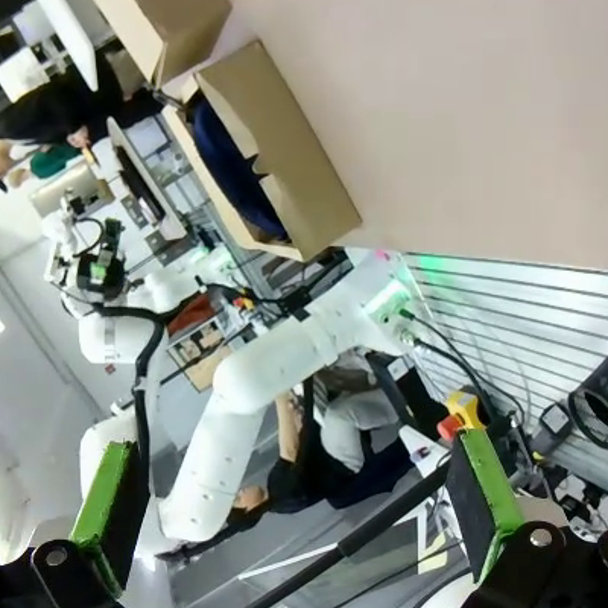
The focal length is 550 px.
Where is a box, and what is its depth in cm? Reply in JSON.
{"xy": [243, 85], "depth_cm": 55.8}
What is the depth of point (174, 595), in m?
4.062
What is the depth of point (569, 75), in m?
0.247
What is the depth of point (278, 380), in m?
0.939
